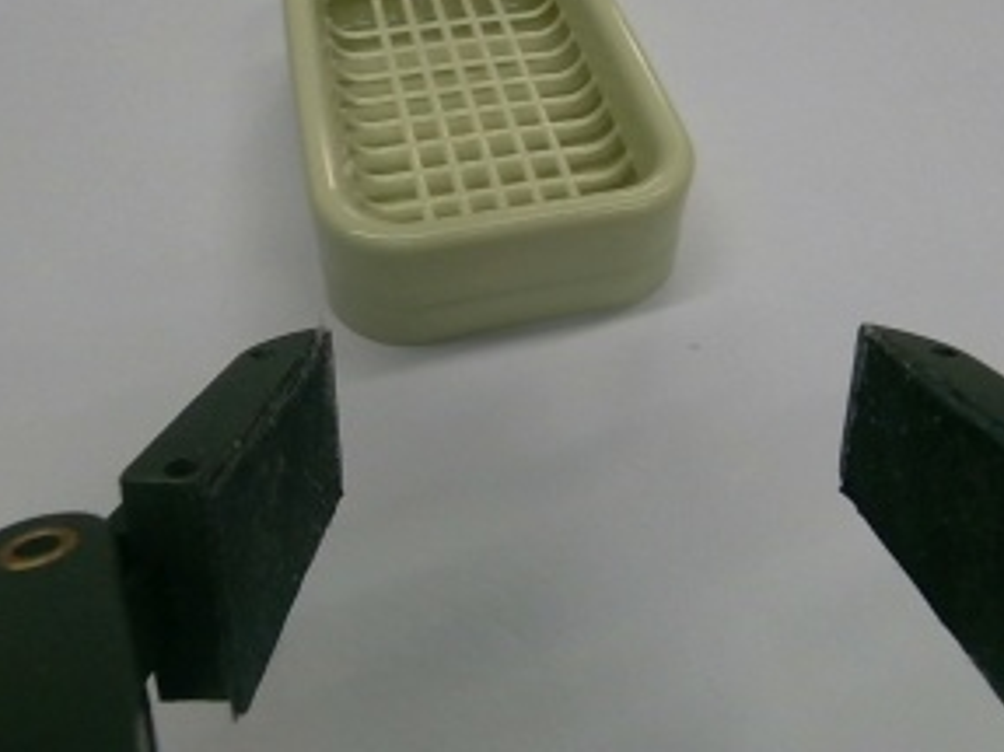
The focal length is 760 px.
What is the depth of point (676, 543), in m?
0.152
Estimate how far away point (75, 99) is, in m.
0.220
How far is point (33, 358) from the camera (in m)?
0.172
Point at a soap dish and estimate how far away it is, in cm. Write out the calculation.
Pixel: (481, 124)
Edges: (305, 151), (663, 87)
Apparent size = √((663 - 305)² + (151 - 87)²) = 364 px
Actual size ≈ 8.5 cm
Distance = focal length × actual size / apparent size = 760 × 8.5 / 364 = 17.7 cm
